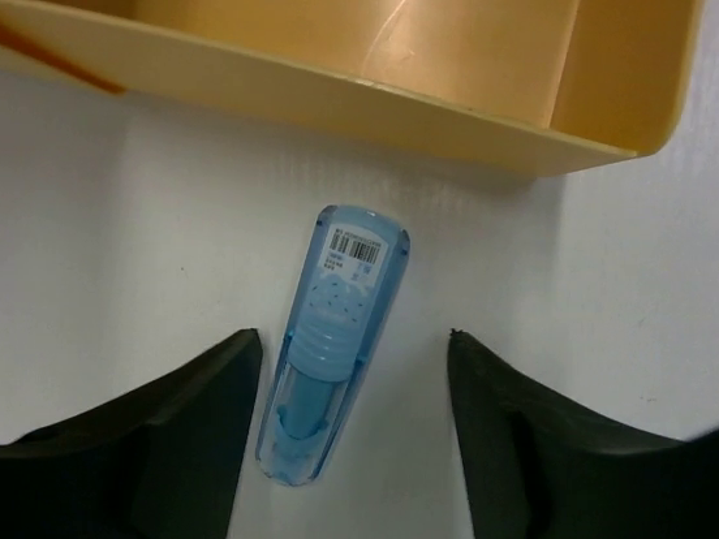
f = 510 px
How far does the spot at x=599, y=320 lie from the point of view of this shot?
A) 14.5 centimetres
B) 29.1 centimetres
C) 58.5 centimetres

A

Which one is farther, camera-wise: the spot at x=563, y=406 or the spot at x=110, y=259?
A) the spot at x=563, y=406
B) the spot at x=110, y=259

B

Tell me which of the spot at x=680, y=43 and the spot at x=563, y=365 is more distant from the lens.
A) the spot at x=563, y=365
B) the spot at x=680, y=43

A

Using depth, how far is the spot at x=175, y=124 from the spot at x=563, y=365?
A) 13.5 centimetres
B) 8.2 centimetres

A

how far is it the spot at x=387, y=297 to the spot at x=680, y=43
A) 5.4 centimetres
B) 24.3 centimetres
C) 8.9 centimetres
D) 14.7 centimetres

C

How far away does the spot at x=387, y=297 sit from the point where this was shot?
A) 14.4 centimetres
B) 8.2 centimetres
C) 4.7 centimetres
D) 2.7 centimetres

A

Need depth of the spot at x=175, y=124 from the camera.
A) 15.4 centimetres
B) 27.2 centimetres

A

